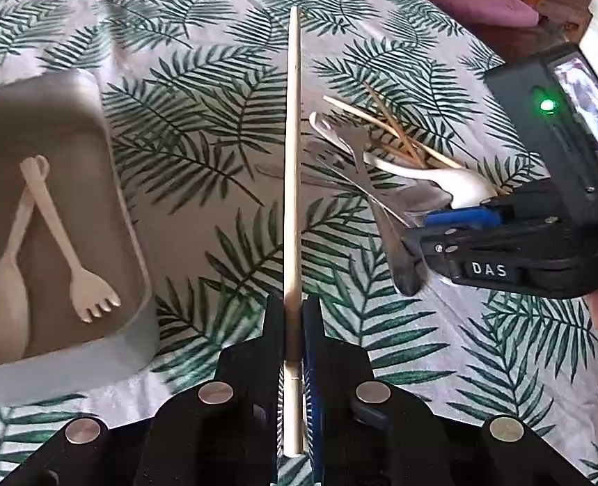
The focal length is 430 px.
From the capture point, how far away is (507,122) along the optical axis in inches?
15.95

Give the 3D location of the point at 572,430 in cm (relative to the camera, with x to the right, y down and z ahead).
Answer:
(17.6, 12.6, 21.8)

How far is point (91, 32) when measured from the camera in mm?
379

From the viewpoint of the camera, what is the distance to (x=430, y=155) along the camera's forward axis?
0.346 meters

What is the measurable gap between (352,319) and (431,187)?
134mm

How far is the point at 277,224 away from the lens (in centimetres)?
27.6

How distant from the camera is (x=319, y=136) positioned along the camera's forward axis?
1.100 ft

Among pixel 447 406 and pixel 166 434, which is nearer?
pixel 166 434

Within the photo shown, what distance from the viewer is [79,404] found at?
188 millimetres

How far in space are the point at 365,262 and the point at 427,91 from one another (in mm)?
234

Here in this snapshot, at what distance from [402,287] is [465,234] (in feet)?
0.216

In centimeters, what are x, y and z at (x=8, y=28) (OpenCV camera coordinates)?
(-34.2, -24.2, 36.8)

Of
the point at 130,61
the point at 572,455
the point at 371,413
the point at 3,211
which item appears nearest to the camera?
the point at 371,413

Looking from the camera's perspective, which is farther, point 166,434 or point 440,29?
point 440,29

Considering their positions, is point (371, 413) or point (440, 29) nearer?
point (371, 413)

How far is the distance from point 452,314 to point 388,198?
98 mm

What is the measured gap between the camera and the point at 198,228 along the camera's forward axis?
26.4cm

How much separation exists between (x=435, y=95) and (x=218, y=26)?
0.802 feet

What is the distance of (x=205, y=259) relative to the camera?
25.3cm

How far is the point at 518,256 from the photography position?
0.538 feet

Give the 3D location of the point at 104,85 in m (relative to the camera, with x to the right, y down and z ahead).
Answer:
(-0.171, -0.135, 0.329)

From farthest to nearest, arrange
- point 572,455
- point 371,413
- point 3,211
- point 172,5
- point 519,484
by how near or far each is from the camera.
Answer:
point 172,5 → point 3,211 → point 572,455 → point 371,413 → point 519,484

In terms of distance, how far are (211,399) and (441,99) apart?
0.402 m
